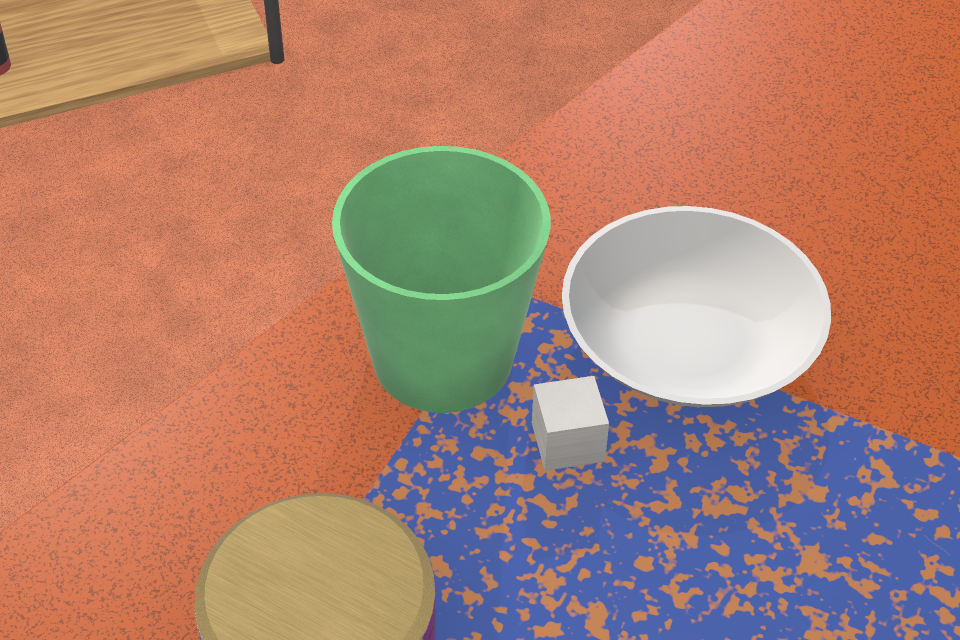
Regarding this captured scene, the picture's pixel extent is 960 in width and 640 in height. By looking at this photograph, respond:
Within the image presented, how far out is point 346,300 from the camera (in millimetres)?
714

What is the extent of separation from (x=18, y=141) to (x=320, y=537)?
5.412 feet

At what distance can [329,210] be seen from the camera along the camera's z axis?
2035 millimetres

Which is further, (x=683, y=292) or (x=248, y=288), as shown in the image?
(x=248, y=288)

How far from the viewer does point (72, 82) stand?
85.38 inches

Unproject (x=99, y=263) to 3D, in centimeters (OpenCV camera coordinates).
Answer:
(-46.1, -6.8, 197.0)

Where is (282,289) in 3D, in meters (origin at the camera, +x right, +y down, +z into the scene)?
(-0.236, -0.036, 1.944)

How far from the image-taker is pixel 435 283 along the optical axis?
0.696 metres

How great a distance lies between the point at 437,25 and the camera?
2.283 m

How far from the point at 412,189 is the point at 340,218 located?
0.046 metres

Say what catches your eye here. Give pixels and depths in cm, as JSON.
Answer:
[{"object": "cube", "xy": [569, 423], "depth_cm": 63.6}]

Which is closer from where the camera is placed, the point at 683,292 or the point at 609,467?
the point at 609,467

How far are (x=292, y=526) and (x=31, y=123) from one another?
166.6cm

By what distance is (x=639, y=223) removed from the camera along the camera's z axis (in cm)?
71.2

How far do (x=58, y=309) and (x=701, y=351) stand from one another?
1365mm

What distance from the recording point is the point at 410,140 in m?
2.123

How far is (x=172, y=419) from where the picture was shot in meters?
0.669
